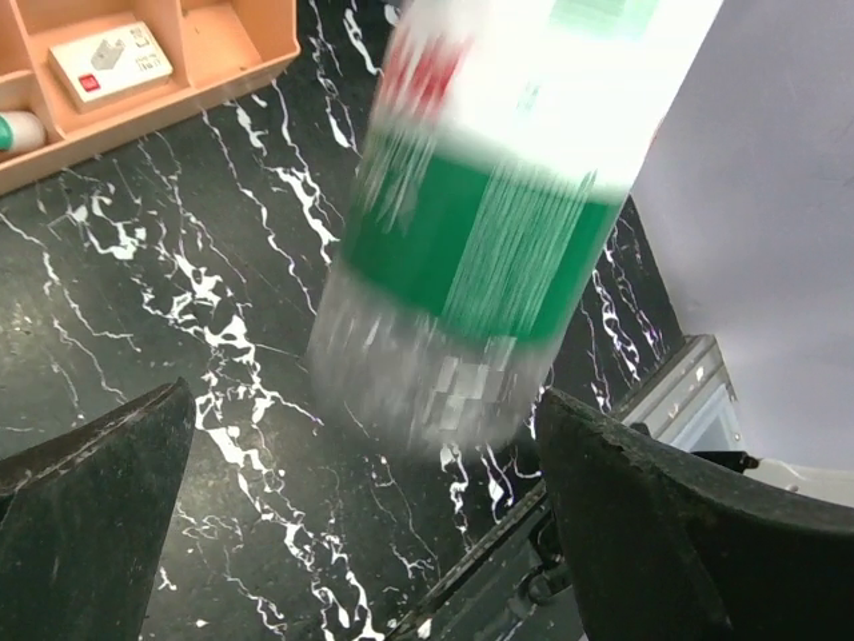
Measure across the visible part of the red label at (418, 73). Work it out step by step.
Physical size ≈ 1.4 cm
Edges: (407, 105), (433, 36)
Size in the image = √((433 - 407)² + (105 - 36)²) = 74 px
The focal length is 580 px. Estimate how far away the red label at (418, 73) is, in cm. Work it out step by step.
Distance = focal length · physical size / size in the image = 580 · 1.4 / 74 = 11.0 cm
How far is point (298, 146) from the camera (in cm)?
41.3
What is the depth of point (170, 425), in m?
0.134
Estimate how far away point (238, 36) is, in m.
0.392
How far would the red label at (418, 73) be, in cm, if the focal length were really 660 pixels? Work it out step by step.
Distance = focal length · physical size / size in the image = 660 · 1.4 / 74 = 12.5 cm
